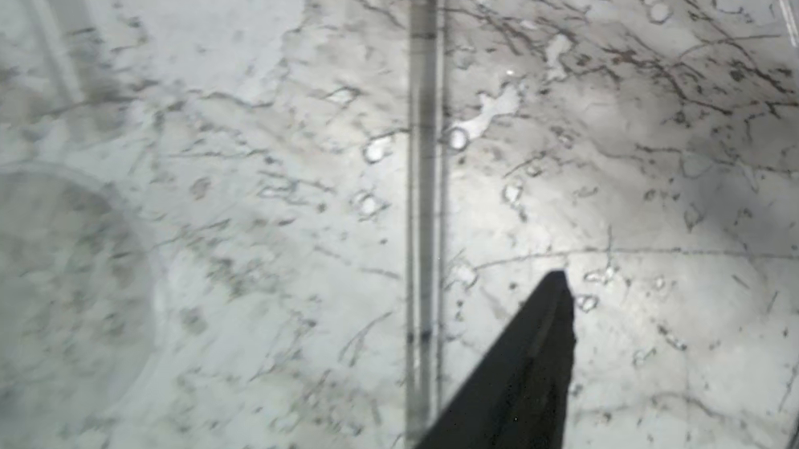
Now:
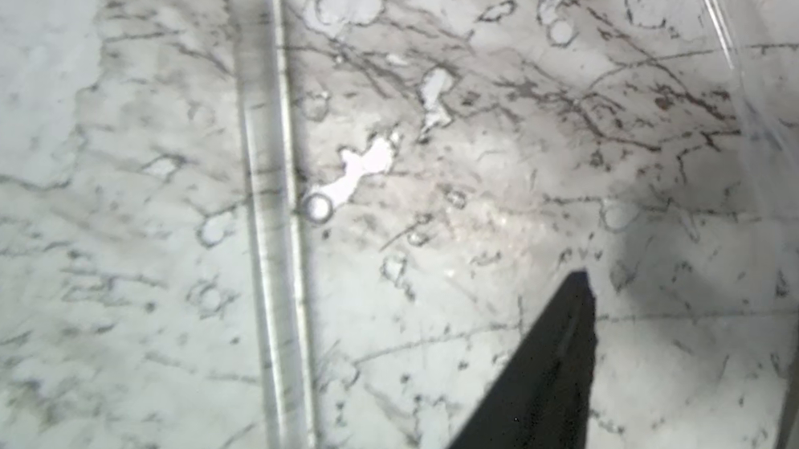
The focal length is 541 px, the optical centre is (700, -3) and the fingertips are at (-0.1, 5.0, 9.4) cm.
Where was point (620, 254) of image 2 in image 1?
[694, 197]
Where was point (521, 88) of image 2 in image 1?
[624, 55]
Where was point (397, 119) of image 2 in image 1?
[524, 72]
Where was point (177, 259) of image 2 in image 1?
[346, 170]
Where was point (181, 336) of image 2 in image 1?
[342, 234]
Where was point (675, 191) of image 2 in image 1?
[742, 149]
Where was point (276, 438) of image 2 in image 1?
[412, 323]
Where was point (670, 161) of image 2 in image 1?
[739, 124]
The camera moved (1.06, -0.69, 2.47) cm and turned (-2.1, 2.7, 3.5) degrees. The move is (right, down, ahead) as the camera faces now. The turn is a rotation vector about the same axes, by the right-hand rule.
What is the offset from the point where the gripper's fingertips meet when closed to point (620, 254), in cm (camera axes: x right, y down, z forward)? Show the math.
Match in image 1: (694, 197)
Lens distortion: small
With the camera's turn undone = (694, 197) rotated by (2.1, -2.7, -3.5) degrees = (680, 176)
Disparity in y = 176 − 254 = -78 px
Pixels from centre = 176 − (-3) = 179 px
Depth = (focal length × move down − pixels from centre × move ahead) ÷ disparity = (541 × (-0.69) − 179 × 2.47) ÷ (-78) = (-373.29 − 442.13) ÷ (-78) = -815.42 ÷ (-78) = 10.5 cm
Right of the camera ≈ -1.5 cm
Down from the camera ≈ 4.6 cm
From the fingertips = (right, down, depth) − fingertips = (-1.5, 4.6, 10.5) − (-0.1, 5.0, 9.4) = (-1.4, -0.4, 1.1) cm
If I closed now, would that point be between the fingertips? maybe
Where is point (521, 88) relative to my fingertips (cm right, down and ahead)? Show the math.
Match in image 1: (624, 55)
Lens distortion: small
With the camera's turn undone = (624, 55) rotated by (2.1, -2.7, -3.5) degrees = (601, 41)
Disparity in x = 601 − 521 = 80 px
Pixels from centre = 601 − 700 = -99 px
Depth = (focal length × move right − pixels from centre × move ahead) ÷ disparity = (541 × 1.06 − (-99) × 2.47) ÷ 80 = (573.46 − (-244.53)) ÷ 80 = 817.99 ÷ 80 = 10.2 cm
Right of the camera = (x − centre x) × depth ÷ focal length = (521 − 700) × 10.2 ÷ 541 = -3.4 cm
Down from the camera = (y − centre y) × depth ÷ focal length = (88 − (-3)) × 10.2 ÷ 541 = 1.7 cm
From the fingertips = (right, down, depth) − fingertips = (-3.4, 1.7, 10.2) − (-0.1, 5.0, 9.4) = (-3.3, -3.3, 0.8) cm
If I closed now, would that point be between the fingertips? no
